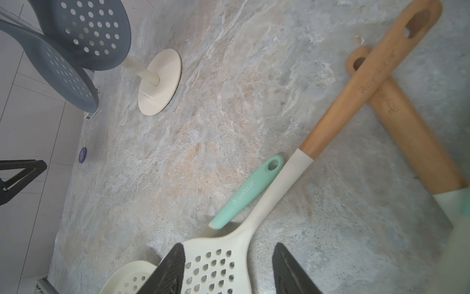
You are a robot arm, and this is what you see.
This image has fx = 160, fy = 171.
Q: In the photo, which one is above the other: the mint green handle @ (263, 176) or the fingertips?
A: the mint green handle @ (263, 176)
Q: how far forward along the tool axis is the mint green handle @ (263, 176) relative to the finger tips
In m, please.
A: 0.100
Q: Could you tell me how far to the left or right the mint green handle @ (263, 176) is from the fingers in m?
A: right: 0.040
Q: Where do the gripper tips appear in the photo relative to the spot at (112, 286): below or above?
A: above
